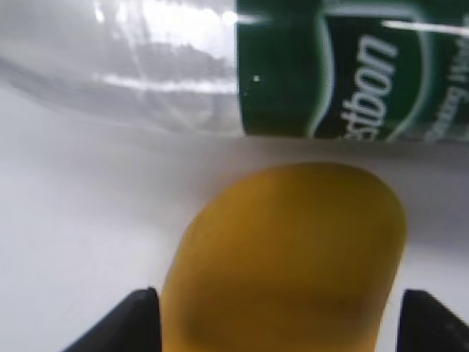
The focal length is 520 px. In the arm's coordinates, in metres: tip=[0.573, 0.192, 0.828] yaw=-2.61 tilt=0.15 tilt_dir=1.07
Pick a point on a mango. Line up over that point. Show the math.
Mango: at (287, 271)
Where the gripper would land: (282, 286)
Error right in the picture: about 0.000 m
Error up in the picture: about 0.002 m
Picture right, in the arm's axes = (cos(yaw), sin(yaw)) = (cos(-2.61), sin(-2.61)) = (-0.862, -0.507)
Picture up, in the arm's axes = (-sin(yaw), cos(yaw)) = (0.507, -0.862)
Move = error right * picture right + error up * picture up = 0.000 * (-0.862, -0.507) + 0.002 * (0.507, -0.862) = (0.001, -0.002) m
New position = tip + move = (0.573, 0.192) + (0.001, -0.002) = (0.574, 0.190) m
Length of the move = sqrt(0.001^2 + (-0.002)^2) = 0.002 m
Already lined up (within 0.02 m)? 0.002 < 0.02, so yes
